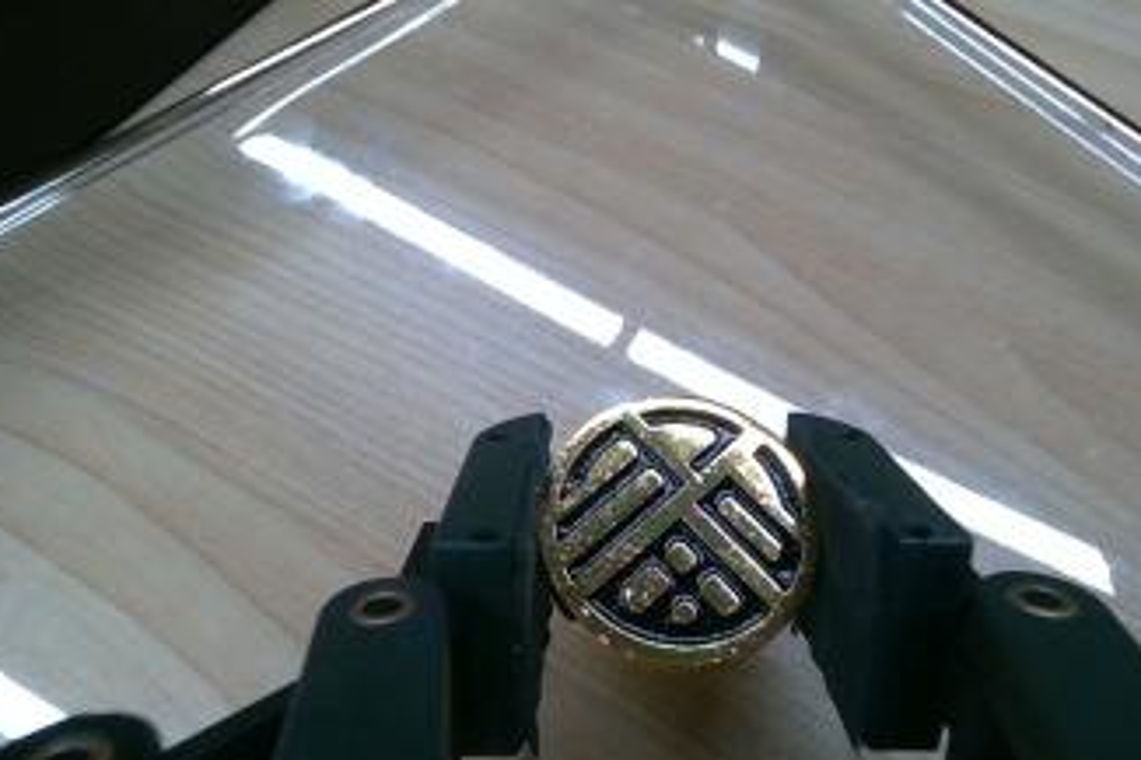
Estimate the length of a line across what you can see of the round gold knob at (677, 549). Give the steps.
Physical span ≈ 2.9 cm
Endpoints: (677, 401), (677, 663)
Span in the image = 663 − 401 = 262 px
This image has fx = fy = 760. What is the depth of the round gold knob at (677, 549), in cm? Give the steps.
Distance = focal length × physical span / span in the image = 760 × 2.9 / 262 = 8.4 cm
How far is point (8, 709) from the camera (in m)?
0.113
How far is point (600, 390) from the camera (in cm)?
14.1
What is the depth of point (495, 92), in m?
0.176
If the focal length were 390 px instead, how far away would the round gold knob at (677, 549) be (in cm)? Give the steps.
Distance = focal length × physical span / span in the image = 390 × 2.9 / 262 = 4.3 cm
